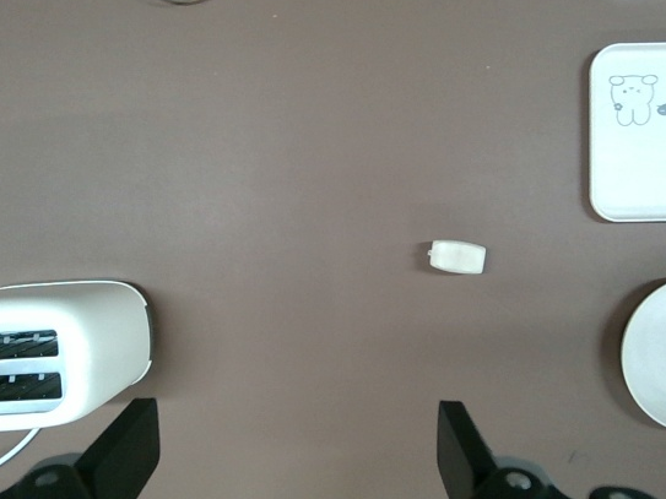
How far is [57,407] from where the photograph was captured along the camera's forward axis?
0.453 meters

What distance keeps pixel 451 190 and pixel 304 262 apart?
0.209 m

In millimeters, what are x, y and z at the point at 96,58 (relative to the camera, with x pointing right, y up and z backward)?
(-303, 245, -599)

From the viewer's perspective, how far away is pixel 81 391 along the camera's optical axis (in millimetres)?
455

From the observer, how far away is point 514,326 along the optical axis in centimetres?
61.3

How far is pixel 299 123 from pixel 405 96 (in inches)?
5.42

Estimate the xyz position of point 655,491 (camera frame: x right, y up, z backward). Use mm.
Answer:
(421, -315, -621)

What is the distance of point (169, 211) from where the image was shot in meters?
0.607

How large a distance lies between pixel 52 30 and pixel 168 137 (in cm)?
20.3

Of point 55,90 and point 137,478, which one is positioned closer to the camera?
point 137,478

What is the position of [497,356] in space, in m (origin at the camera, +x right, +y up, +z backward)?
(0.212, -0.138, -0.614)

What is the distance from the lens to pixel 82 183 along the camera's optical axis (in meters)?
0.606

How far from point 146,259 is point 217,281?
0.317 ft

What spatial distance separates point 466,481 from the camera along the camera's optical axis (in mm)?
120

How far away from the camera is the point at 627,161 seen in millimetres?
600

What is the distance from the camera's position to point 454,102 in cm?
60.1

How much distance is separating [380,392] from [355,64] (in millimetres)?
421

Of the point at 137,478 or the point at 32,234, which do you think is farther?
the point at 32,234

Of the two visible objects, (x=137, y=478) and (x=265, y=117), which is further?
(x=265, y=117)

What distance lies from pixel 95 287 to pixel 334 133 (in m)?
0.352

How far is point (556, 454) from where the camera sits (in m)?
0.618
